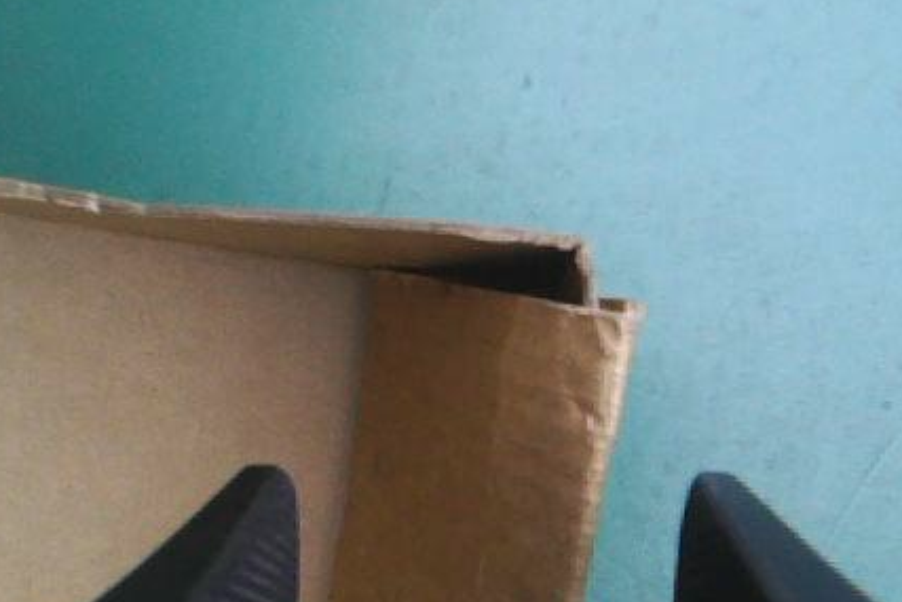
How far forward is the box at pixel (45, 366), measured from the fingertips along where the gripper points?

110mm.

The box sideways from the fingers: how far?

Left by 99mm.

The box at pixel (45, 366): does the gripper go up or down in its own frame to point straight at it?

Down.

